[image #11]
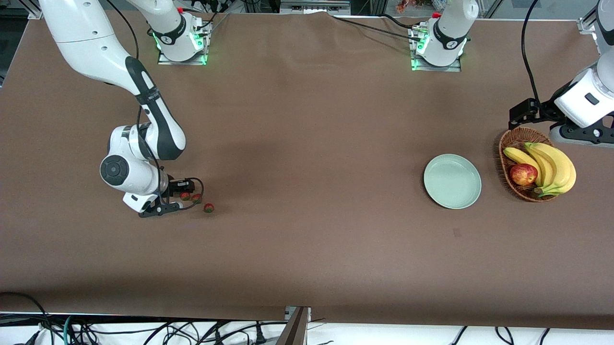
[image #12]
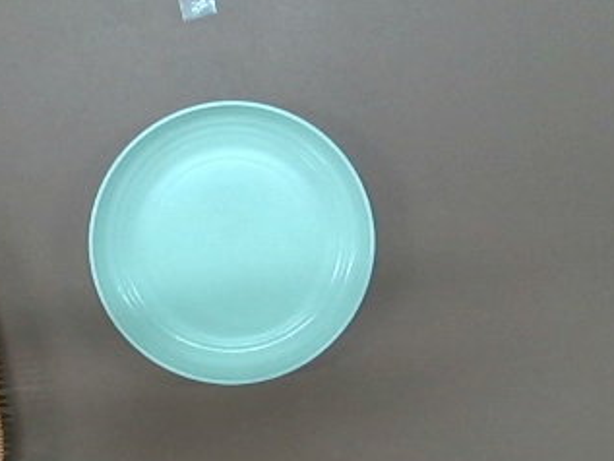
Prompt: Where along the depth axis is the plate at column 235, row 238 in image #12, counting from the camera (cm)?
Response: 53

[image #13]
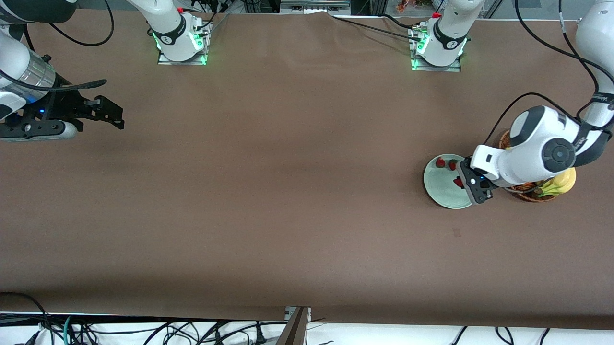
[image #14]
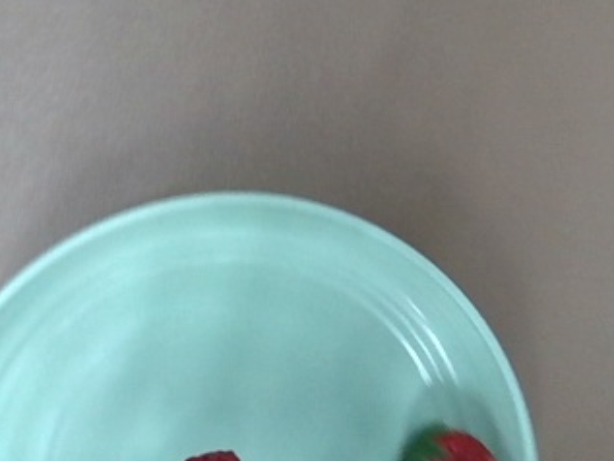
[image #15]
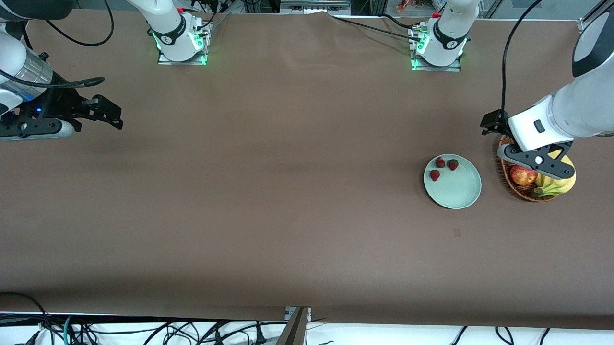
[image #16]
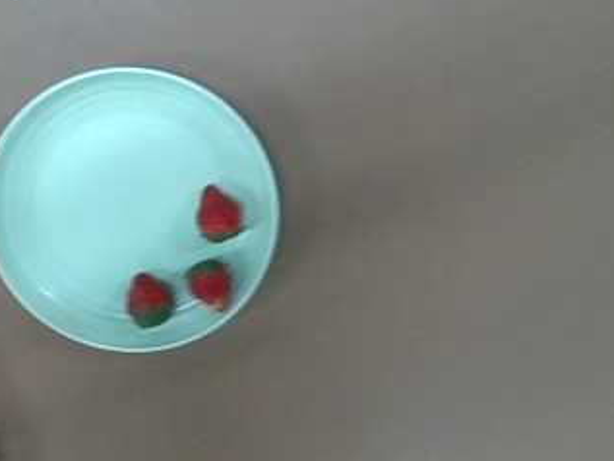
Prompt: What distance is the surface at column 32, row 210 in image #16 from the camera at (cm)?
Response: 50

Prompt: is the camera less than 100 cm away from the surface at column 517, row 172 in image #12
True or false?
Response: True

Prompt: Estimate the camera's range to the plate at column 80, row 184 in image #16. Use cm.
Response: 50

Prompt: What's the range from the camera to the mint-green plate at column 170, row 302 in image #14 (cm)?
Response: 24

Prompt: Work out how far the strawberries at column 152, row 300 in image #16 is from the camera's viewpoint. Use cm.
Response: 51

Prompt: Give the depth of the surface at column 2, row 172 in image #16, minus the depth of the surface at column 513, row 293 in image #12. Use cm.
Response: -9

